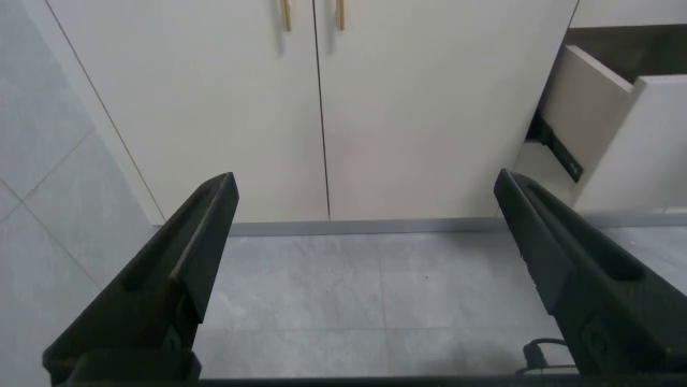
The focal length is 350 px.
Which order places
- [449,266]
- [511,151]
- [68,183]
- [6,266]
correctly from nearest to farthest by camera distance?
[6,266] → [68,183] → [511,151] → [449,266]

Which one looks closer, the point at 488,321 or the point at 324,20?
the point at 324,20

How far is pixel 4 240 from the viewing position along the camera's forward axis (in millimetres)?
499

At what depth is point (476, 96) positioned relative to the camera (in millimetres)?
663

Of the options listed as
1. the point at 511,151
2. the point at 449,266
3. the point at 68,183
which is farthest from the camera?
the point at 449,266

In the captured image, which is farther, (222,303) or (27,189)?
(222,303)

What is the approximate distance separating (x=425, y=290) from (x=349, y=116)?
47.9 cm

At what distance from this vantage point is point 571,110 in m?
0.605

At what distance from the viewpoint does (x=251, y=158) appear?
0.755 meters

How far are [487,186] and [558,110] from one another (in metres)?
0.232

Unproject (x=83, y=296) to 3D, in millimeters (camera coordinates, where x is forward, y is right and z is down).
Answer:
(643, -485, 185)

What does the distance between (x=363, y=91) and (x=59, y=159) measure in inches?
21.68

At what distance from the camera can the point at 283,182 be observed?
2.644 ft

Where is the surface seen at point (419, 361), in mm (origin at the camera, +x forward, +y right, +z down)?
(751, 165, 356)

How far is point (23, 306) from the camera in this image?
1.721 feet

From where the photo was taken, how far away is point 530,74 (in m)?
0.634

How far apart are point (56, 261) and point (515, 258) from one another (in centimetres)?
101.3

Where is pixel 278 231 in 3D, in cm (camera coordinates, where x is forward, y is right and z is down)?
(101.7, -18.6, 10.0)

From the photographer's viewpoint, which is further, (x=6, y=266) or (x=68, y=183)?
(x=68, y=183)

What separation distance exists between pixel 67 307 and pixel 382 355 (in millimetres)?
615

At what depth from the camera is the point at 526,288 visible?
865mm

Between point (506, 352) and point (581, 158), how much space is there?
443 mm

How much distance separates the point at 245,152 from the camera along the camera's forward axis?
29.26 inches
